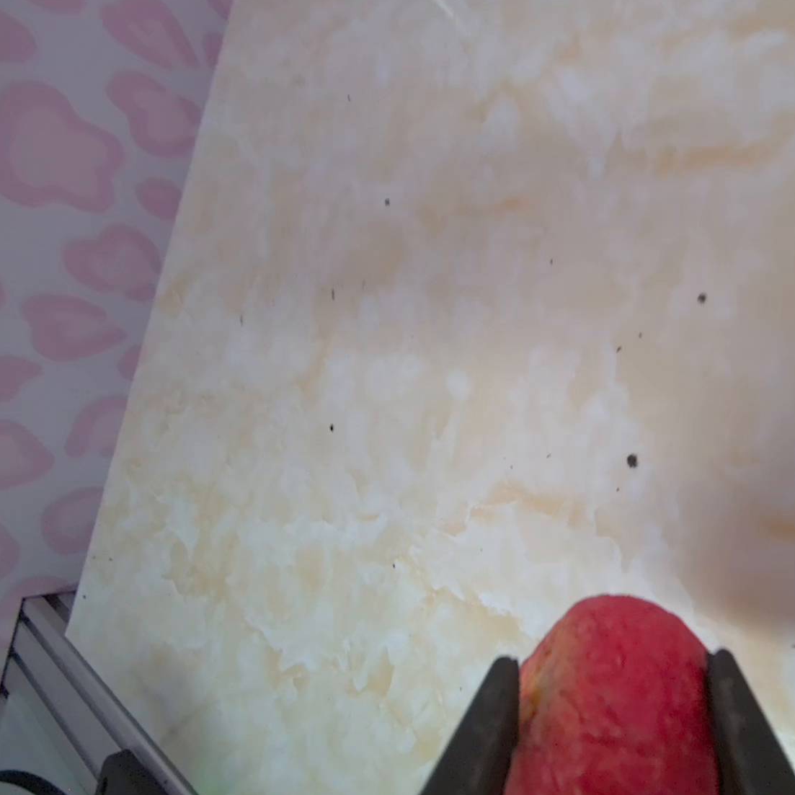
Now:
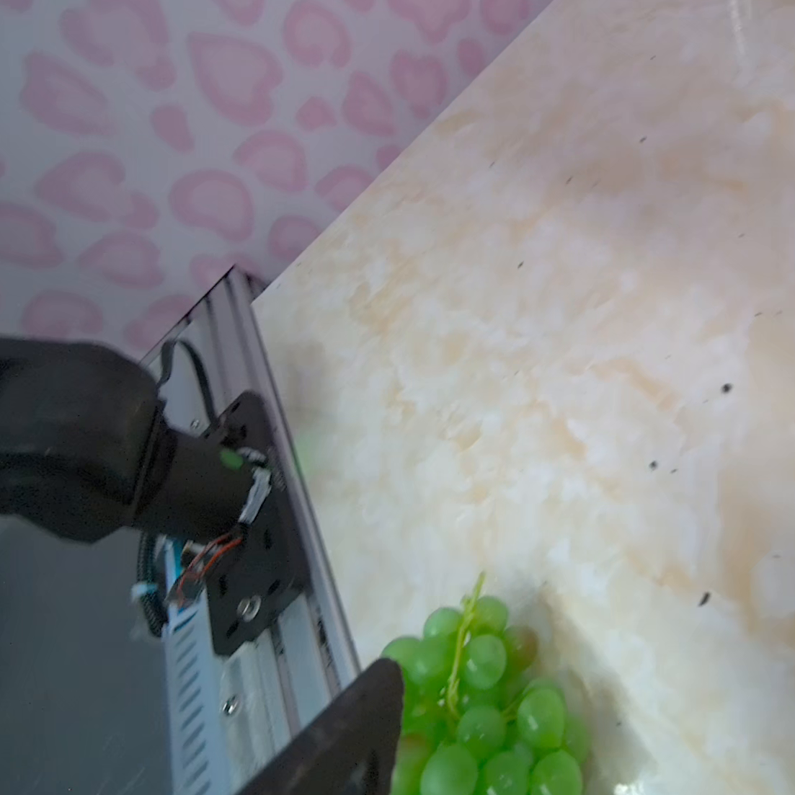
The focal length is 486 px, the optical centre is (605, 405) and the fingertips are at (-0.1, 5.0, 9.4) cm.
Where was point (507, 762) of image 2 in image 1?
out of view
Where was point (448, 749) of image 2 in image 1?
out of view
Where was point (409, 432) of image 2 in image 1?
[314, 704]
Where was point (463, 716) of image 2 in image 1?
out of view
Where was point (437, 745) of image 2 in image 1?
out of view
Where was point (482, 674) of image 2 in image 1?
out of view
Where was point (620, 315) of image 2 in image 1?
[471, 431]
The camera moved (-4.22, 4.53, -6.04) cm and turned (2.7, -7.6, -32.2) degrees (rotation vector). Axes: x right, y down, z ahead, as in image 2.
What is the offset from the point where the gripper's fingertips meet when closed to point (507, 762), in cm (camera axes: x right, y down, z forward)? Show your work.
Same point in image 1: out of view, so can't triangulate
Depth by eye ≈ 17.1 cm
Right of the camera ≈ -3.5 cm
Down from the camera ≈ 11.8 cm
Offset = (right, down, depth) - fingertips = (-3.5, 11.8, 17.1) - (-0.1, 5.0, 9.4) = (-3.4, 6.8, 7.7) cm
Would closing now pinch that exact spot? no
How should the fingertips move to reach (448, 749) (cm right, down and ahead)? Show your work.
Same point in image 1: out of view, so can't triangulate
Depth by eye ≈ 16.6 cm
Right of the camera ≈ -5.4 cm
Down from the camera ≈ 11.0 cm
Offset = (right, down, depth) - fingertips = (-5.4, 11.0, 16.6) - (-0.1, 5.0, 9.4) = (-5.3, 6.0, 7.2) cm
Would closing now pinch that exact spot? no
